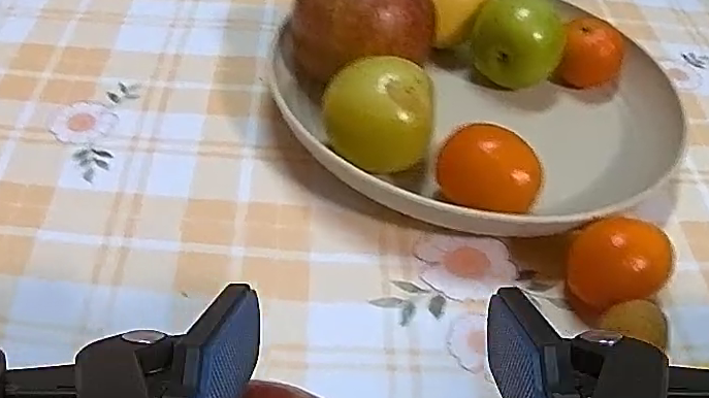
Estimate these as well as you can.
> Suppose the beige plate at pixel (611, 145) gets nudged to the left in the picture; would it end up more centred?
yes
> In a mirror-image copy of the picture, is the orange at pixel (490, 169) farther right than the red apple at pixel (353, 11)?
no
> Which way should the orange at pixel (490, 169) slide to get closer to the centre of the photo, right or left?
left
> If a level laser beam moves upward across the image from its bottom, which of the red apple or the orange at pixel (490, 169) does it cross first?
the orange
